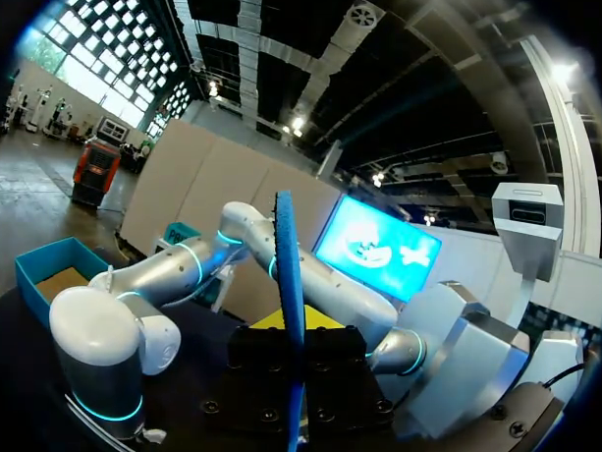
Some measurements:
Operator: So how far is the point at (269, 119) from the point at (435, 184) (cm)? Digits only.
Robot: 666.4
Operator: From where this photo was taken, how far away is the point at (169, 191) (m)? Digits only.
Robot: 2.085
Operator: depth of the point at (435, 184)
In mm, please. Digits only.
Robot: 6001
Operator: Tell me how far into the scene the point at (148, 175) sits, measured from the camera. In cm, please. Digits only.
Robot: 203.7
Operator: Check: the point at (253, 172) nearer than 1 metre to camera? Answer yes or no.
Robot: No.
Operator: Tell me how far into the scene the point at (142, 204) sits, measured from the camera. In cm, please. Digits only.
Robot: 204.8
